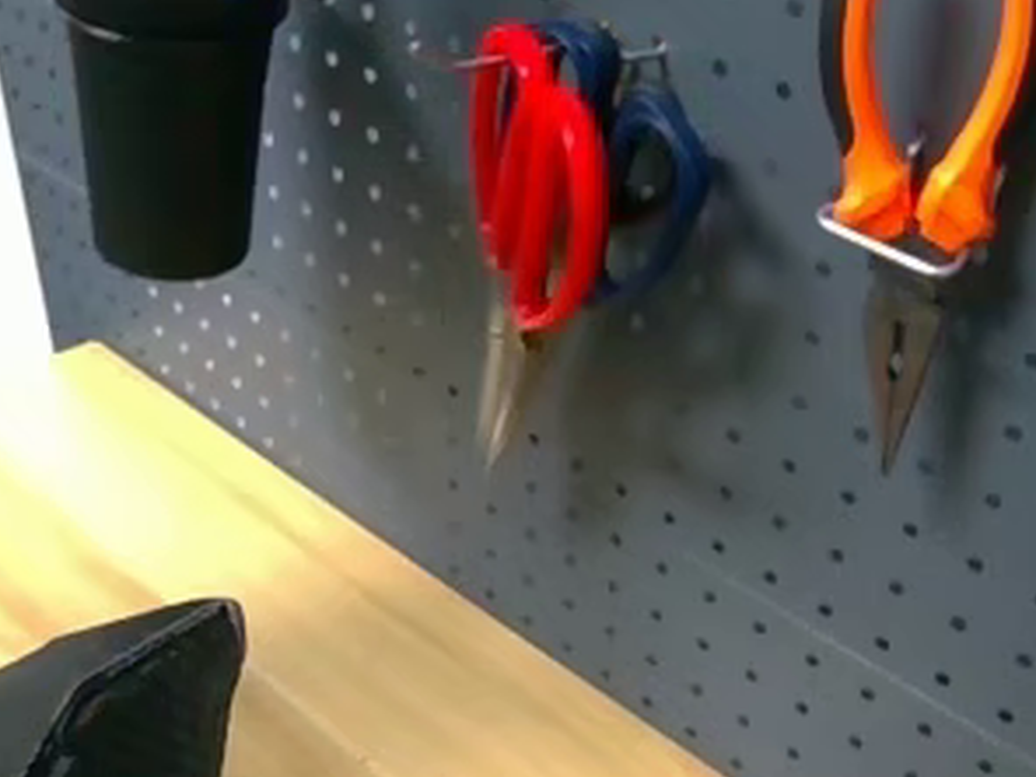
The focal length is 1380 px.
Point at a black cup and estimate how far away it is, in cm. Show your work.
Location: (162, 92)
Opposite edges: (79, 104), (262, 80)
Size in pixels = sqrt((262 - 79)^2 + (104 - 80)^2) = 185 px
Physical size ≈ 6.6 cm
Depth = focal length * physical size / size in pixels = 1380 * 6.6 / 185 = 49.2 cm
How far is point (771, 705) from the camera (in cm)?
53.8
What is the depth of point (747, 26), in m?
0.408
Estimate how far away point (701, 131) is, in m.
0.437
